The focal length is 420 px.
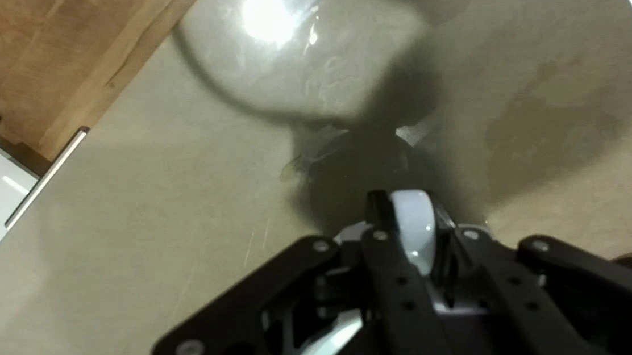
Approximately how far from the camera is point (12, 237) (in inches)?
9.56

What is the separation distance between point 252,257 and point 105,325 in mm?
111

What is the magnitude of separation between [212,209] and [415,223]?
5.04 inches

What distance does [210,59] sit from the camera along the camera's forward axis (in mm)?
198

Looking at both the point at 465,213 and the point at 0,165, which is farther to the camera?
the point at 0,165

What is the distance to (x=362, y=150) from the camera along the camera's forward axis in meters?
0.216

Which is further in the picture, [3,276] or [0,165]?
[0,165]

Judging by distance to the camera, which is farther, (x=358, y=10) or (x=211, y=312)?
(x=358, y=10)

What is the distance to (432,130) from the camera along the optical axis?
0.211 m

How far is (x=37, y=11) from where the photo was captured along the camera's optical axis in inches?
42.23

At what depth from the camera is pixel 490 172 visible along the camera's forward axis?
0.220 m

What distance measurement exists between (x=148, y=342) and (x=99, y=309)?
38 mm

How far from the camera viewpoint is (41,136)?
122.5cm

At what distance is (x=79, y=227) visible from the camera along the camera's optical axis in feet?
0.785

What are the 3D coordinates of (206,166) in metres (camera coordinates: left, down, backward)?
(0.058, -0.006, -0.222)

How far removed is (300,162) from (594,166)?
156 mm

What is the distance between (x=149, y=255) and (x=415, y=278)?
0.193 metres

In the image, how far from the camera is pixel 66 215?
236 millimetres

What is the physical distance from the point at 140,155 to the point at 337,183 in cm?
10.4

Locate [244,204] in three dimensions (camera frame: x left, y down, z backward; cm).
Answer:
(3.9, 1.5, -23.1)

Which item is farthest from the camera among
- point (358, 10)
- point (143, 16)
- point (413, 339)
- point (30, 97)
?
point (30, 97)

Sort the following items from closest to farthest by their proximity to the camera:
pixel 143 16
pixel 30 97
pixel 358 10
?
pixel 358 10, pixel 143 16, pixel 30 97

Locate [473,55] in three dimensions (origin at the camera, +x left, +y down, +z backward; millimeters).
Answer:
(-74, -57, -195)
